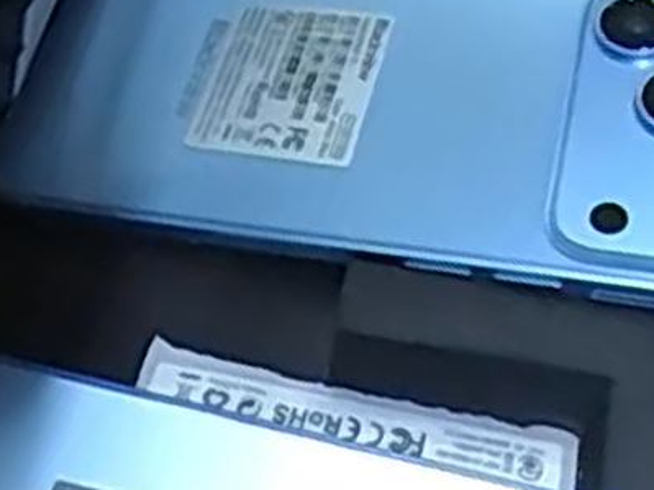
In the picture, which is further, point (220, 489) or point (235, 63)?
point (235, 63)

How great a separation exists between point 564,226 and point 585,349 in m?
0.022

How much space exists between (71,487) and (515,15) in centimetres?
12.6

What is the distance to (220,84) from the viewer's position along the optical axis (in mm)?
254

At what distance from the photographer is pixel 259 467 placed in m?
0.208

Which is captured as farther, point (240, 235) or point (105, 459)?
point (240, 235)

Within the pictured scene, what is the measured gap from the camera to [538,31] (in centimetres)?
24.6

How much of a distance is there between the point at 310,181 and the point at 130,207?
0.116 feet

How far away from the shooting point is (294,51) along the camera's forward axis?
25.6 centimetres

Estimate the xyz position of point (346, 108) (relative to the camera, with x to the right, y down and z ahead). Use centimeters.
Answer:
(0.4, -2.7, 24.4)

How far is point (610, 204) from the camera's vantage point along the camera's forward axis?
0.220m

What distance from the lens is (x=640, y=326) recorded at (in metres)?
0.219

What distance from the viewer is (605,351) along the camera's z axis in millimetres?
217

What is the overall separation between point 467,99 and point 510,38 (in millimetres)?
17

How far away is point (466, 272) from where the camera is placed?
224mm

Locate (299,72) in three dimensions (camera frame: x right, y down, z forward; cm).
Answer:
(-0.6, -3.6, 25.3)

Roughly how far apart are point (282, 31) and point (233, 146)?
1.20 inches

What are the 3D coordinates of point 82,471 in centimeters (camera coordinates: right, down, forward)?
(-4.1, 3.7, 21.2)

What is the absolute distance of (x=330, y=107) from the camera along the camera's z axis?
0.246m

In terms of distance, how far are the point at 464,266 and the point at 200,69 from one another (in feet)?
0.241

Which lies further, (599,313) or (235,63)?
(235,63)
